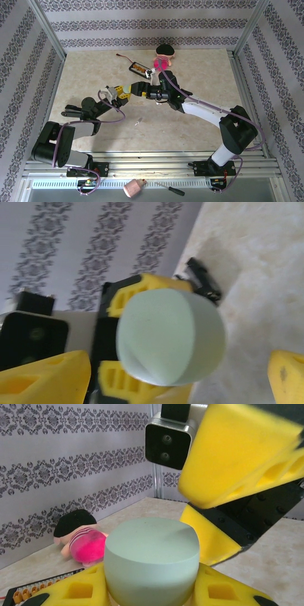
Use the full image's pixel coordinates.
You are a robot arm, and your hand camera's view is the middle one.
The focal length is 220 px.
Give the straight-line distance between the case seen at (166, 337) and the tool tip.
approx. 0.6 inches
